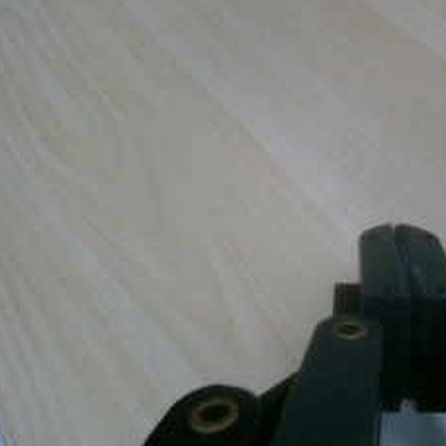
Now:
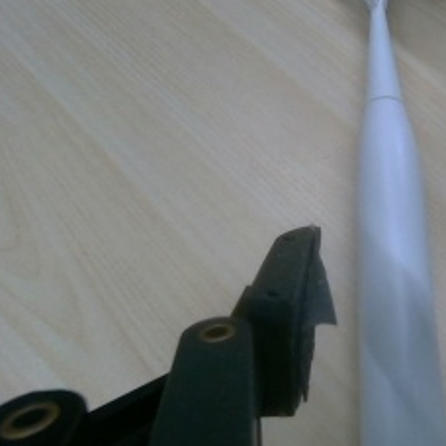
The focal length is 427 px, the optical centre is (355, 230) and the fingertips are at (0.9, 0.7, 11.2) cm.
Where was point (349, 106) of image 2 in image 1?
out of view
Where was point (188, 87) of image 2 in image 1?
[338, 68]
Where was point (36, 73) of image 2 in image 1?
[179, 54]
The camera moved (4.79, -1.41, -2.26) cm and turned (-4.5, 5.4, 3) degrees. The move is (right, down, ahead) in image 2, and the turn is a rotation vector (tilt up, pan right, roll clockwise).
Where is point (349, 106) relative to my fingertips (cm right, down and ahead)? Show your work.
Match in image 1: out of view, so can't triangulate
Estimated depth ≈ 18.5 cm
Right of the camera = (x - centre x) · depth / focal length = (349 - 355) · 18.5 / 427 = -0.3 cm
Down from the camera = (y - centre y) · depth / focal length = (106 - 230) · 18.5 / 427 = -5.4 cm
From the fingertips = (right, down, depth) - fingertips = (-0.3, -5.4, 18.5) - (0.9, 0.7, 11.2) = (-1.2, -6.1, 7.3) cm
If I closed now, would that point be between the fingertips? no
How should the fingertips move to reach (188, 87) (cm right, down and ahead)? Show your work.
Match in image 1: (338, 68)
Lens distortion: small
Corrected for the turn = (338, 68) rotated by (4.5, -5.4, -3) degrees = (286, 29)
Shift in x = 286 - 188 = 98 px
Pixels from centre = 286 - 355 = -69 px
Depth = (focal length · move right - pixels from centre · move ahead) / shift = (427 · 4.79 - (-69) · (-2.26)) / 98 = (2045.33 - 155.94) / 98 = 1889.39 / 98 = 19.3 cm
Right of the camera = (x - centre x) · depth / focal length = (188 - 355) · 19.3 / 427 = -7.5 cm
Down from the camera = (y - centre y) · depth / focal length = (87 - 230) · 19.3 / 427 = -6.5 cm
From the fingertips = (right, down, depth) - fingertips = (-7.5, -6.5, 19.3) - (0.9, 0.7, 11.2) = (-8.4, -7.2, 8.1) cm
If I closed now, would that point be between the fingertips? no
